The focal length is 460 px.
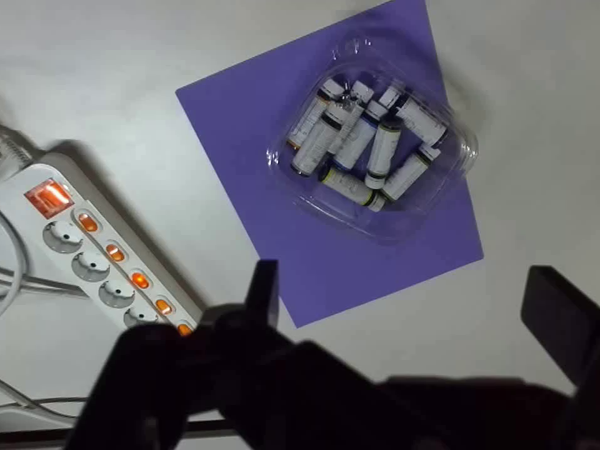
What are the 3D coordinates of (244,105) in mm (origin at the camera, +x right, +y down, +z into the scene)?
(-56, -122, 473)

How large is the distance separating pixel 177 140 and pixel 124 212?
0.345 ft

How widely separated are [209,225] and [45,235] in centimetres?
16.6

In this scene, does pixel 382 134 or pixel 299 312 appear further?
pixel 299 312

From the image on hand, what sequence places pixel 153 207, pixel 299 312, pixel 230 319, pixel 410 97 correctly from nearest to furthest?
pixel 230 319, pixel 410 97, pixel 153 207, pixel 299 312

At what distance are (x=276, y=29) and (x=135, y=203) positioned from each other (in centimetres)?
24.0

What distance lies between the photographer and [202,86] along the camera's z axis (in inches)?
18.18

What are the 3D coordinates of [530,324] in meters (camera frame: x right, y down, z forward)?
(0.078, 0.034, 0.152)

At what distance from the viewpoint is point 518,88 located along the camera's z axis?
48.3 cm

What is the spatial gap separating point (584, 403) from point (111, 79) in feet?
1.560

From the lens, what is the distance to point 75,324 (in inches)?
22.75

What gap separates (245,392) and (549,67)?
499mm

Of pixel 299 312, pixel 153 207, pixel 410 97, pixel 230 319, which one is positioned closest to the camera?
pixel 230 319

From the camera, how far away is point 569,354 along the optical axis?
13.0 centimetres

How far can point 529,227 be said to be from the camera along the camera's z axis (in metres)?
0.560

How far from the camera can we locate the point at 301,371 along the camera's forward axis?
0.294 feet

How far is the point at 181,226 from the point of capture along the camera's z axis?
1.741 feet

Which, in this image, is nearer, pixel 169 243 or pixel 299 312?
pixel 169 243

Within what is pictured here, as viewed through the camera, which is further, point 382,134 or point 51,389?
point 51,389

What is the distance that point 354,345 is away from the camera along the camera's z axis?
63.0 centimetres

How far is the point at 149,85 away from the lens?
45.9cm

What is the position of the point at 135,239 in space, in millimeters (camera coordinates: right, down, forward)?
(-182, 16, 516)

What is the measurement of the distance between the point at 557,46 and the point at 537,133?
0.300 feet
